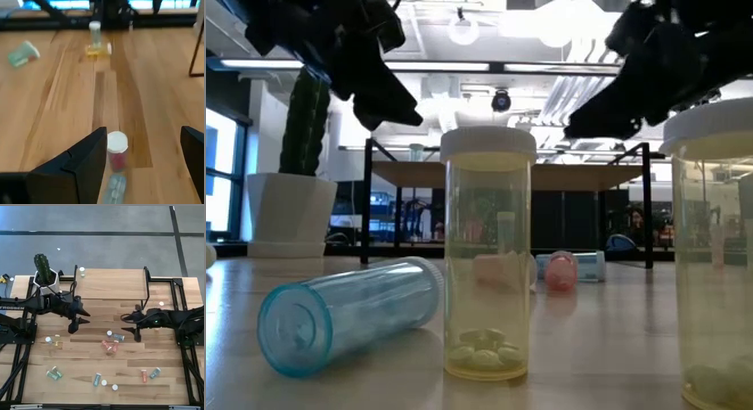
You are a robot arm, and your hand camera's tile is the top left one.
- Describe the move, relative to the hand, that would put the fingertips at the pink bottle at (116, 148).
A) 25 millimetres right, 64 millimetres up and 77 millimetres forward B) 25 millimetres left, 64 millimetres up and 77 millimetres forward C) 25 millimetres left, 64 millimetres down and 77 millimetres forward D) 25 millimetres right, 64 millimetres down and 77 millimetres forward
- C)
